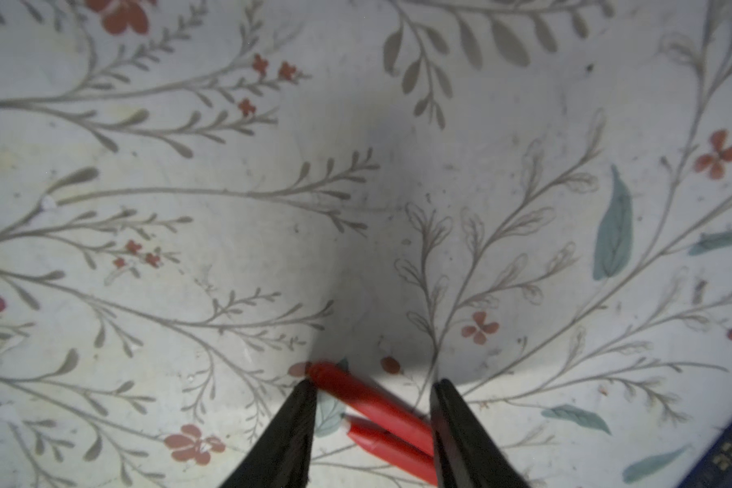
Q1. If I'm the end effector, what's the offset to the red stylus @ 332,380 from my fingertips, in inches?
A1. left by 0.7 inches, up by 0.2 inches, forward by 0.0 inches

